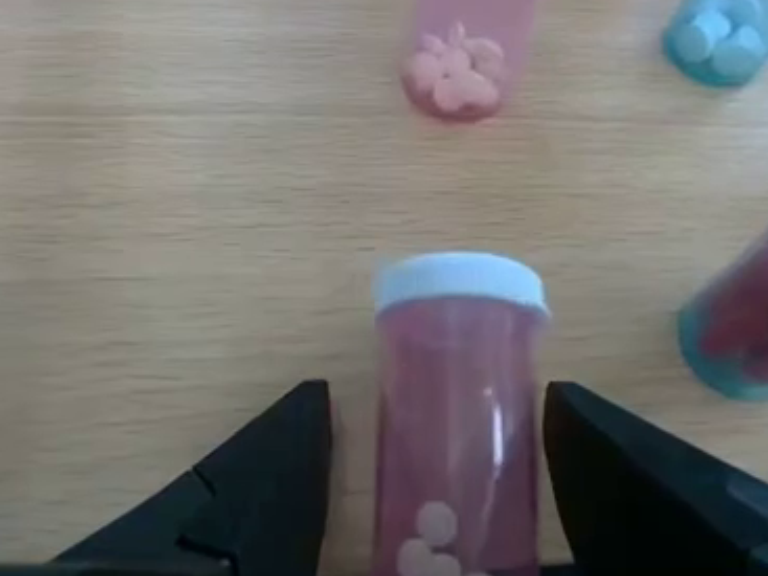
How far apart sideways are the gripper tips and the slim pink bottle at (453,466), and in what direction (cm)? left 0.2 centimeters
how far away is the slim pink bottle at (453,466) from the camera in this shot
Use cm. about 9.2 centimeters
